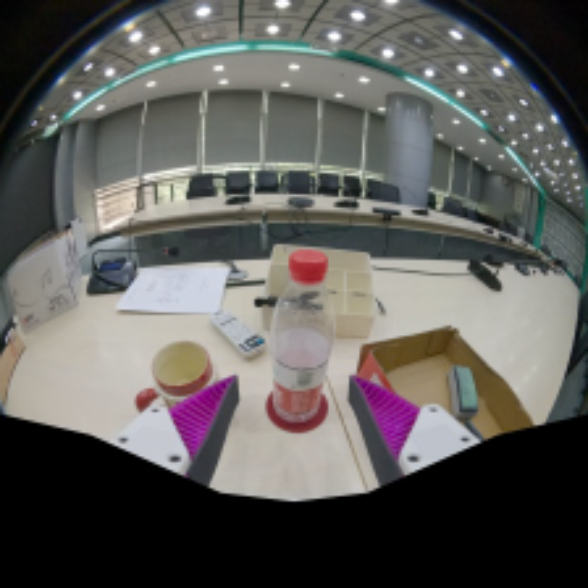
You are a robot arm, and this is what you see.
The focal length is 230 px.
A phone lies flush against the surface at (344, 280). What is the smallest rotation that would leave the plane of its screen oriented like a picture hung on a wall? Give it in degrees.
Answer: 60
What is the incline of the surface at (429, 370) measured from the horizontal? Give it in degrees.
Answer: 0
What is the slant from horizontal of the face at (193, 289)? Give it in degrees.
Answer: 3
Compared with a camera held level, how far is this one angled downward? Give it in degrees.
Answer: 31
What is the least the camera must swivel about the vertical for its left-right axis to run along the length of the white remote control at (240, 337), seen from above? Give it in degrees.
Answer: 46
